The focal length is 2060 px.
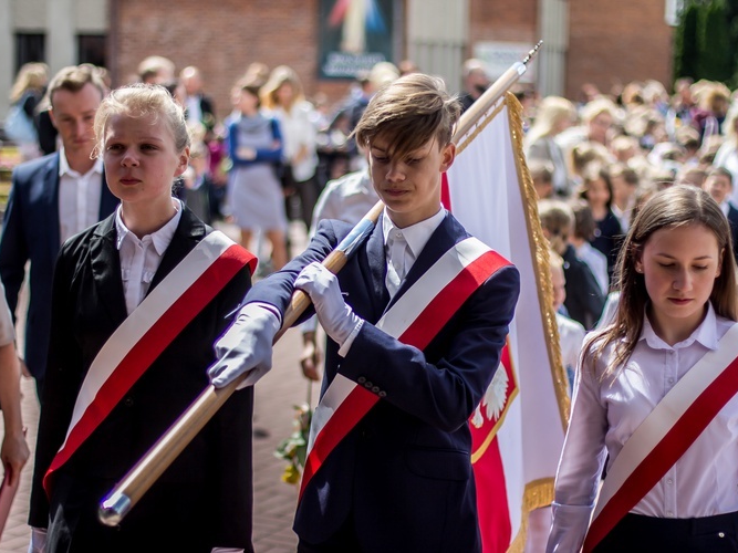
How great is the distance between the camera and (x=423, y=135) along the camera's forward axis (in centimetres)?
455

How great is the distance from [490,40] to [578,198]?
1500 inches

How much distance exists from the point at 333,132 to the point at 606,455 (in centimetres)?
1767

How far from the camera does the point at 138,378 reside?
5181 millimetres

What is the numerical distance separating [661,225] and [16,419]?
218 cm

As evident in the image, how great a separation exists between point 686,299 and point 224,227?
2505cm

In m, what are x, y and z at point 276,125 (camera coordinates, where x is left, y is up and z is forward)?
(0.94, 1.53, 20.89)

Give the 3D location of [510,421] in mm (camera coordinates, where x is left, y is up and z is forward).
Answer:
(-461, -474, 6697)

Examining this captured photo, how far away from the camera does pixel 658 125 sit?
28.3 metres

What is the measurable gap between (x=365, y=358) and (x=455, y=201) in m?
2.68

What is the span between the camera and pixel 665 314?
508cm

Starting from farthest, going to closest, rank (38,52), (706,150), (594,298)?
(38,52)
(706,150)
(594,298)

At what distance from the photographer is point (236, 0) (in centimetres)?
4798

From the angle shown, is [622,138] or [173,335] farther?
[622,138]

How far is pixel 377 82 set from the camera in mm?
15890

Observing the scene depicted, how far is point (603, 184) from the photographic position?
13629 millimetres

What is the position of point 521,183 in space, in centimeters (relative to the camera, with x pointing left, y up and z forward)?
(-54, 33, 733)

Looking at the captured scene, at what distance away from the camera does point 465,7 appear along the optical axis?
167 feet

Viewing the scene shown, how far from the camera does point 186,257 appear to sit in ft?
17.4

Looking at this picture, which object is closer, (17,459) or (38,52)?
(17,459)

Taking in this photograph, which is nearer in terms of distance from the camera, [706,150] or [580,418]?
[580,418]

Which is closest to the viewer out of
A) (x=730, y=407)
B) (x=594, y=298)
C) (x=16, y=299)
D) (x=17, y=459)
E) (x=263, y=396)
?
(x=730, y=407)

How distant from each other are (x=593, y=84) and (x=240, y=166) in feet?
126
